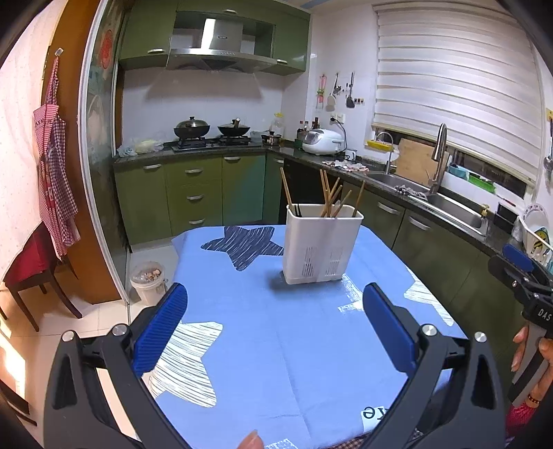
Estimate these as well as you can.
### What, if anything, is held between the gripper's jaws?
The gripper isn't holding anything.

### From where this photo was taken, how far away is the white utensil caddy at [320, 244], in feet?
About 1.3 ft.

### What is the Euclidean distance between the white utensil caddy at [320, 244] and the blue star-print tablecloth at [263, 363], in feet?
Estimated: 0.8 ft.

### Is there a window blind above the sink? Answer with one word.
Yes

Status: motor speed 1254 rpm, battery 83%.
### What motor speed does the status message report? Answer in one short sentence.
The motor speed is 1254 rpm.

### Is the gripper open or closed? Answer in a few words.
It is open.

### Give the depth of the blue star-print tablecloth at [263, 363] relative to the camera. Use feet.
I'd say 0.9 ft.

